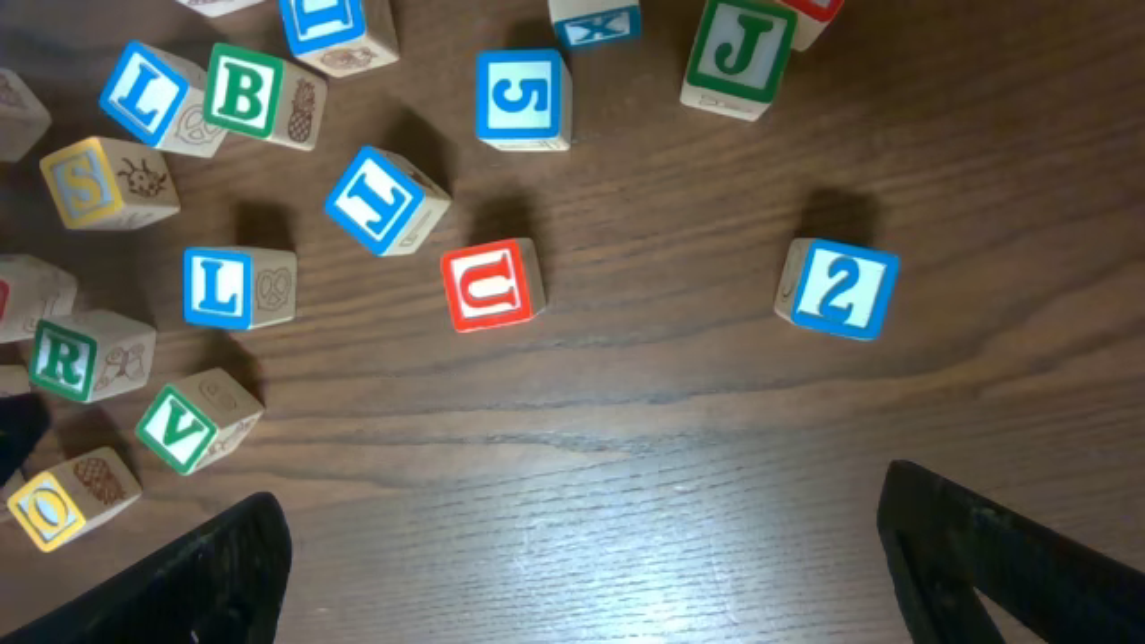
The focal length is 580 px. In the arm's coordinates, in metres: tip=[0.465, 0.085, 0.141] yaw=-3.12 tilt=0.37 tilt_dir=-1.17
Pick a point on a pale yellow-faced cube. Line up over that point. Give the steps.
Pale yellow-faced cube: pixel (104, 176)
Going straight down, the gripper lands at: (619, 375)
Error right in the image ≈ -0.203 m
Error up in the image ≈ 0.079 m
Image right, in the arm's axes = (cos(yaw), sin(yaw)) = (cos(-3.12), sin(-3.12)) = (-1.000, -0.022)
Image up, in the arm's axes = (-sin(yaw), cos(yaw)) = (0.022, -1.000)
Move = error right × image right + error up × image up = -0.203 × (-1.000, -0.022) + 0.079 × (0.022, -1.000) = (0.205, -0.075) m
New position = tip + move = (0.465, 0.085) + (0.205, -0.075) = (0.670, 0.010) m
Length of the move = √(0.205² + (-0.075)²) = 0.218 m
Already lined up (within 0.02 m)? 0.218 ≥ 0.02, so no
